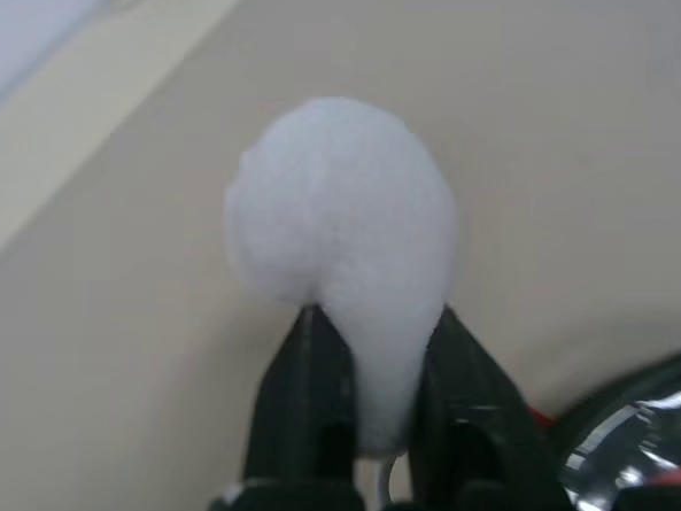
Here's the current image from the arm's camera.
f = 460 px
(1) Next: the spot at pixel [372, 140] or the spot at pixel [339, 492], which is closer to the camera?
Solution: the spot at pixel [339, 492]
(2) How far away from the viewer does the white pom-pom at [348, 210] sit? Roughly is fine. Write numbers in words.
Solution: three inches
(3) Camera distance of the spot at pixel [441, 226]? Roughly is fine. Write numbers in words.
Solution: three inches
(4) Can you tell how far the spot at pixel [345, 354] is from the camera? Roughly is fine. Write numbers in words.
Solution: three inches
